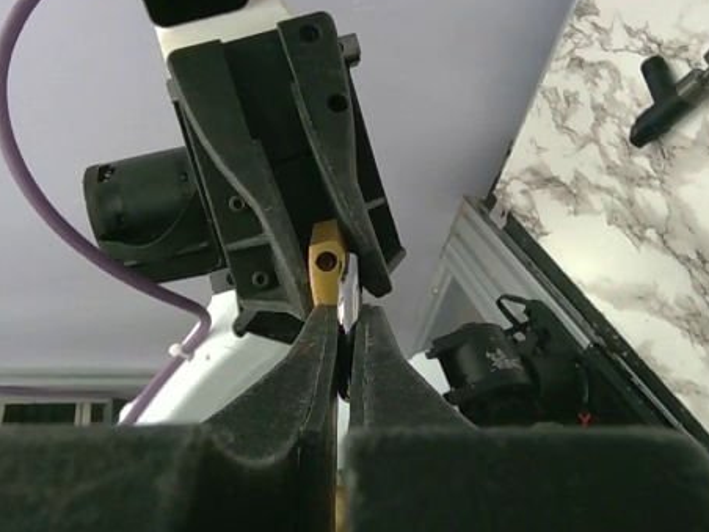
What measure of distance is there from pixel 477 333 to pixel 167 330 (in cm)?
40.5

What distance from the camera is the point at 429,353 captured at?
53.8 centimetres

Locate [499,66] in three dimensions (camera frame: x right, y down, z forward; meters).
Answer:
(0.167, -0.229, 0.690)

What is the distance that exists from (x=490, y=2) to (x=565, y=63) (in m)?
0.10

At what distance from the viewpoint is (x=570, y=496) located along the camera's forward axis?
0.105 feet

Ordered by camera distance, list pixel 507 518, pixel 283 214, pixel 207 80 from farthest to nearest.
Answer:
pixel 207 80 → pixel 283 214 → pixel 507 518

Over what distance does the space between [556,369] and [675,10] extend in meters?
0.33

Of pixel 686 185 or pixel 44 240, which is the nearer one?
pixel 686 185

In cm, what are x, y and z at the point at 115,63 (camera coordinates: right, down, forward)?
(-22.6, -19.1, 57.9)

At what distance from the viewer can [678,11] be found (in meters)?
0.50

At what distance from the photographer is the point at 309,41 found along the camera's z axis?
23.1 cm

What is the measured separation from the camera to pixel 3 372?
2.378ft

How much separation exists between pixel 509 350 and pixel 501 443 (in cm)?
51.3

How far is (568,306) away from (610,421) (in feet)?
0.39

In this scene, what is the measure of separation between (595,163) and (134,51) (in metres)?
0.45

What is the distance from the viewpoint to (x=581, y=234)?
593mm

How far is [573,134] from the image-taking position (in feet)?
2.00

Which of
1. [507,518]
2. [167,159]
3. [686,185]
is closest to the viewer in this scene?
[507,518]

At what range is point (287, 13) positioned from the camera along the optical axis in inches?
9.88

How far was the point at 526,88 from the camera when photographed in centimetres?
71.4

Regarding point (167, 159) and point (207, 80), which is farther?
point (167, 159)

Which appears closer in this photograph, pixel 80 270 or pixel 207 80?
pixel 207 80

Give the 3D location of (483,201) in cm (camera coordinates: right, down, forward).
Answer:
(16.6, -8.3, 78.2)
